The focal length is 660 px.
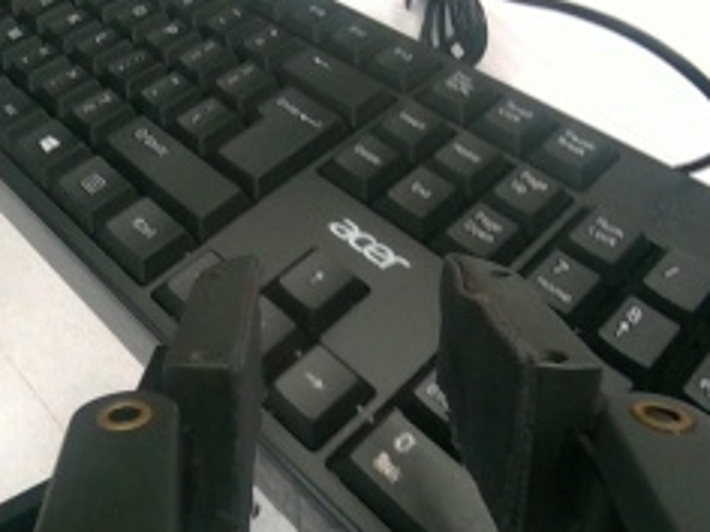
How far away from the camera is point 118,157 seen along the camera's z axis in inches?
7.13

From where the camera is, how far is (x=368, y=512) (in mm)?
126

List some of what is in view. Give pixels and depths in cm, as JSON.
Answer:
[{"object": "arrow keys", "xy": [320, 281], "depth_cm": 15.5}]

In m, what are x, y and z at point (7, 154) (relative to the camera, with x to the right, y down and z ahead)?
(-0.103, -0.033, 0.185)

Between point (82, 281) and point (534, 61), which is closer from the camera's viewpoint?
point (82, 281)

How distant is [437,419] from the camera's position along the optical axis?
0.134 m

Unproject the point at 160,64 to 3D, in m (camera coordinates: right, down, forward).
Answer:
(-0.063, -0.065, 0.208)

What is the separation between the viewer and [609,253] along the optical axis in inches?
6.22

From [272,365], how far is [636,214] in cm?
9.9

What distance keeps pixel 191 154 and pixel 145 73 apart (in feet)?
0.139

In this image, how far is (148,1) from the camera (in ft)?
0.746

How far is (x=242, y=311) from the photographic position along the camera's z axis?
85mm

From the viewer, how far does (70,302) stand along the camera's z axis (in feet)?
0.563

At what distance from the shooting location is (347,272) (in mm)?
157

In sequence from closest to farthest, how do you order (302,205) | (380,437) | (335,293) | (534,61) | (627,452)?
(627,452)
(380,437)
(335,293)
(302,205)
(534,61)

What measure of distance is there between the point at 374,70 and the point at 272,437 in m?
0.122

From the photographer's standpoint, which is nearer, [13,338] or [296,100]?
[13,338]

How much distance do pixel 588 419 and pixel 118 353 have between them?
0.123 meters
